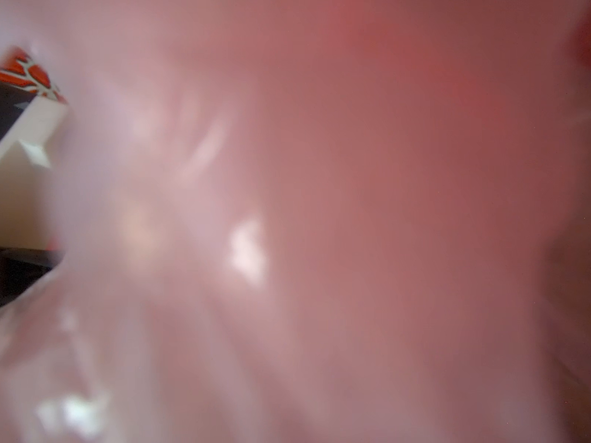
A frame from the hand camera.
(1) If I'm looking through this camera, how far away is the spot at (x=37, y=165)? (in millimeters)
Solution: That's 110 millimeters.
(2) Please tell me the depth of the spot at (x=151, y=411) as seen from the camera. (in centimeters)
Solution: Roughly 6.1 centimeters from the viewpoint.
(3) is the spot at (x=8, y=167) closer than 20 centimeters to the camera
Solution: Yes.
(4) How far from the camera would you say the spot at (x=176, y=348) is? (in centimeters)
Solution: Estimated at 10.2 centimeters.
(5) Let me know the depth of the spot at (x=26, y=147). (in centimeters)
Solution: Close to 10.3 centimeters.
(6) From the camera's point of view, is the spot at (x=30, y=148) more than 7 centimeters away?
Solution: Yes.
